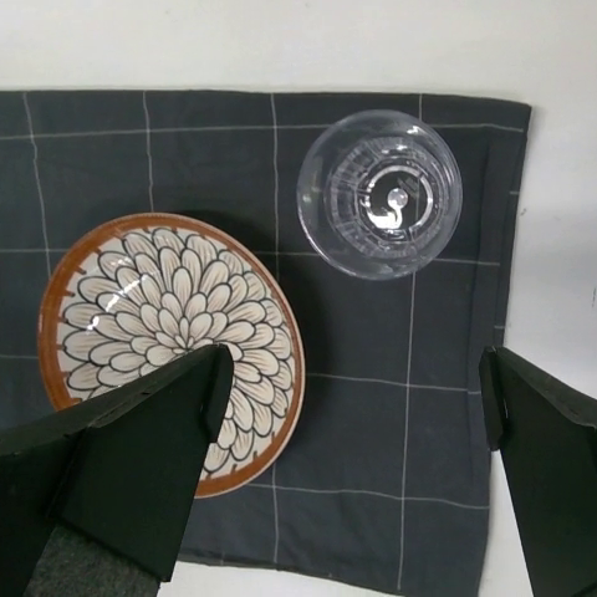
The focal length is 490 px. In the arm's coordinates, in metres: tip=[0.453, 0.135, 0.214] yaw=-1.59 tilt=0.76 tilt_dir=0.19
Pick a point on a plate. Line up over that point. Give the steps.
Plate: pixel (153, 286)
Spot straight below the gripper: (421, 287)
Gap right in the picture: about -0.198 m
Gap up in the picture: about -0.002 m
Picture right, in the arm's axes = (cos(yaw), sin(yaw)) = (cos(-1.59), sin(-1.59)) = (-0.019, -1.000)
Picture up, in the arm's axes = (-sin(yaw), cos(yaw)) = (1.000, -0.019)
Move = gap right * picture right + gap up * picture up = -0.198 * (-0.019, -1.000) + (-0.002) * (1.000, -0.019) = (0.002, 0.198) m
New position = tip + move = (0.453, 0.135) + (0.002, 0.198) = (0.455, 0.333) m
Distance to move = sqrt(0.002^2 + 0.198^2) = 0.198 m
Already lined up (within 0.02 m)? 0.198 >= 0.02, so no
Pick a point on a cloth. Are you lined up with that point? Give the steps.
Cloth: pixel (374, 498)
Spot straight below the gripper: (421, 287)
Gap right in the picture: about -0.032 m
Gap up in the picture: about -0.158 m
Picture right, in the arm's axes = (cos(yaw), sin(yaw)) = (cos(-1.59), sin(-1.59)) = (-0.019, -1.000)
Picture up, in the arm's axes = (-sin(yaw), cos(yaw)) = (1.000, -0.019)
Move = gap right * picture right + gap up * picture up = -0.032 * (-0.019, -1.000) + (-0.158) * (1.000, -0.019) = (-0.157, 0.035) m
New position = tip + move = (0.453, 0.135) + (-0.157, 0.035) = (0.296, 0.170) m
Distance to move = sqrt((-0.157)^2 + 0.035^2) = 0.161 m
Lined up (within 0.02 m)? 0.161 >= 0.02, so no
